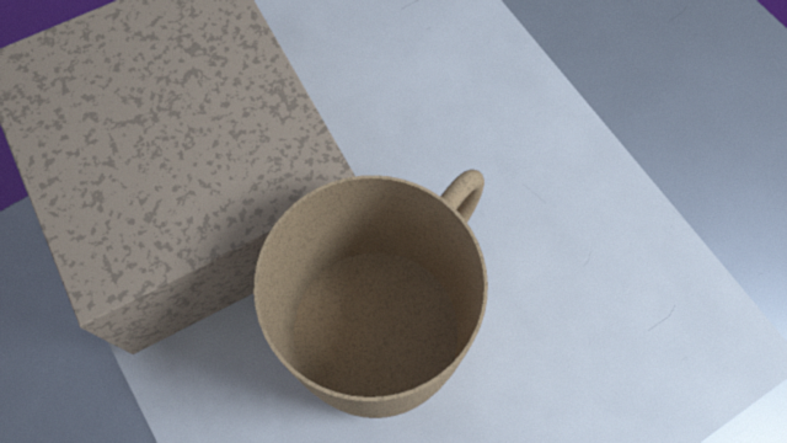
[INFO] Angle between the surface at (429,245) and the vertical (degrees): 2
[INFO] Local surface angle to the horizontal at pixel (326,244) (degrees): 88
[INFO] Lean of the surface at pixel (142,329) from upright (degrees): 0
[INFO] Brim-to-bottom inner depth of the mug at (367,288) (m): 0.098
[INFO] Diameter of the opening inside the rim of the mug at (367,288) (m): 0.096
